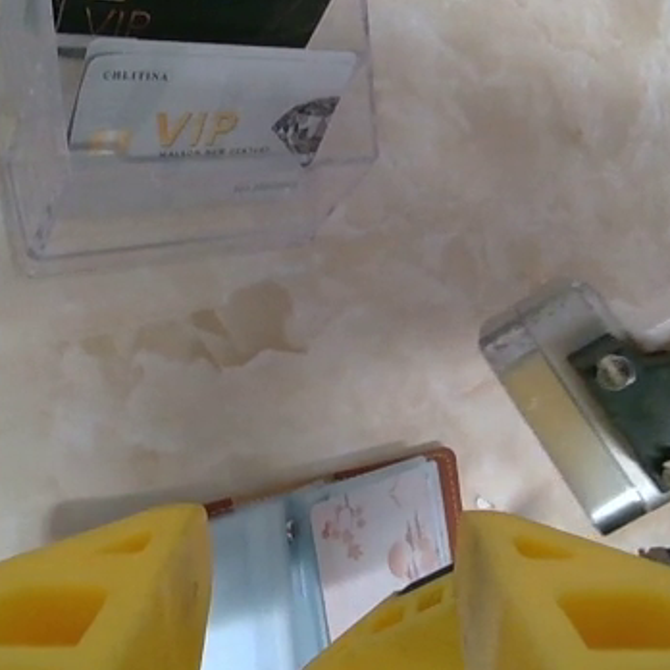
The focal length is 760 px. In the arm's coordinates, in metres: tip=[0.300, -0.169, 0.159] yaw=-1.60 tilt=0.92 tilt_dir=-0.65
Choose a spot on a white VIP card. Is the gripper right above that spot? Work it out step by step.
White VIP card: at (208, 118)
Spot straight below the gripper: (11, 494)
Offset right in the image ≈ 0.034 m
Offset up in the image ≈ 0.106 m
Image right, in the arm's axes = (cos(yaw), sin(yaw)) = (cos(-1.60), sin(-1.60)) = (-0.029, -1.000)
Image up, in the arm's axes = (-sin(yaw), cos(yaw)) = (1.000, -0.029)
Move = offset right × image right + offset up × image up = 0.034 × (-0.029, -1.000) + 0.106 × (1.000, -0.029) = (0.105, -0.037) m
New position = tip + move = (0.300, -0.169) + (0.105, -0.037) = (0.405, -0.206) m
Length of the move = √(0.105² + (-0.037)²) = 0.111 m
Lined up (within 0.02 m)? 0.111 ≥ 0.02, so no
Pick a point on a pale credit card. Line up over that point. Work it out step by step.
Pale credit card: at (384, 528)
Spot straight below the gripper: (11, 494)
Offset right in the image ≈ 0.123 m
Offset up in the image ≈ -0.012 m
Image right, in the arm's axes = (cos(yaw), sin(yaw)) = (cos(-1.60), sin(-1.60)) = (-0.029, -1.000)
Image up, in the arm's axes = (-sin(yaw), cos(yaw)) = (1.000, -0.029)
Move = offset right × image right + offset up × image up = 0.123 × (-0.029, -1.000) + (-0.012) × (1.000, -0.029) = (-0.016, -0.123) m
New position = tip + move = (0.300, -0.169) + (-0.016, -0.123) = (0.284, -0.292) m
Length of the move = √((-0.016)² + (-0.123)²) = 0.124 m
Already lined up (within 0.02 m)? 0.124 ≥ 0.02, so no
